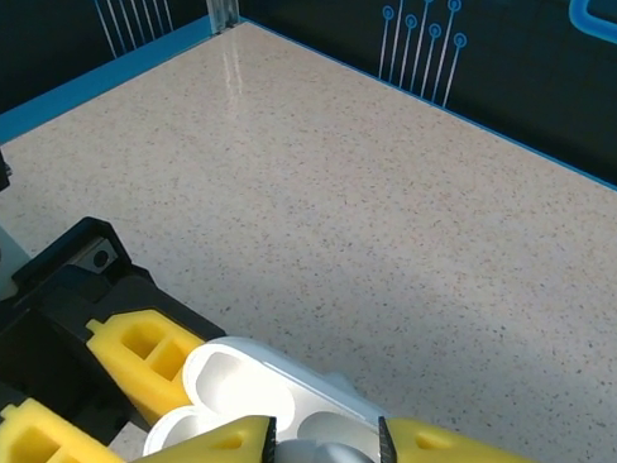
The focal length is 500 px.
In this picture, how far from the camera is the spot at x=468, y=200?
It's roughly 55.8 centimeters from the lens.
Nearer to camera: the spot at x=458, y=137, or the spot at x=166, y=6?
It's the spot at x=458, y=137.
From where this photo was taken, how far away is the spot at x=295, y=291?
Around 47.8 centimeters.
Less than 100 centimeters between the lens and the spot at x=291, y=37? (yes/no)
Yes.
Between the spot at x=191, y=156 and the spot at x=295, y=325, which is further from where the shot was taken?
I think the spot at x=191, y=156.
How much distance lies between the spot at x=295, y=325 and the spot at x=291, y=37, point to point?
Somewhere around 55.2 centimeters.
